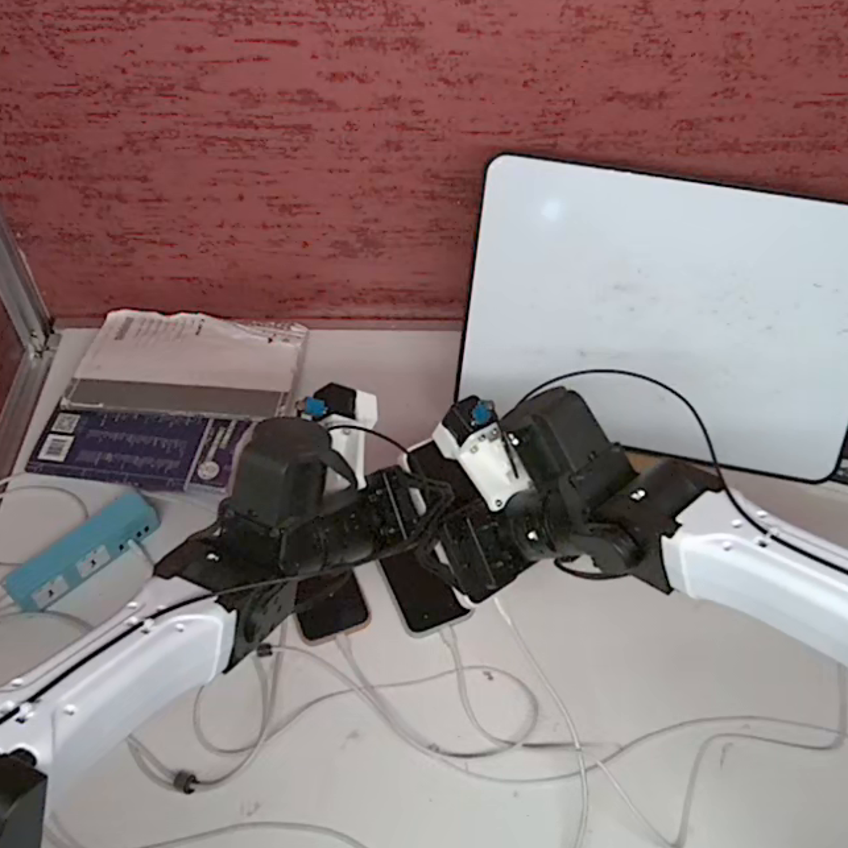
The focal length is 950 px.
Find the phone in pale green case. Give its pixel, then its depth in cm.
(437, 602), 82.2 cm
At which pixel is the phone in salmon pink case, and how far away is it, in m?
(323, 617), 0.964 m
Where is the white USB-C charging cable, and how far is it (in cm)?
(587, 799), 81.5 cm
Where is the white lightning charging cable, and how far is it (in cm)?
(677, 835), 84.6 cm
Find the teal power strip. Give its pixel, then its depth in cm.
(33, 586), 95.1 cm
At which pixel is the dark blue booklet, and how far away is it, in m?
(128, 450), 1.076 m
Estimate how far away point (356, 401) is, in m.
0.797
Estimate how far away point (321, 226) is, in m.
1.154
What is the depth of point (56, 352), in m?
1.217
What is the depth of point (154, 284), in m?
1.220
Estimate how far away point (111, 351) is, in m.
1.175
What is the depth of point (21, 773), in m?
0.441
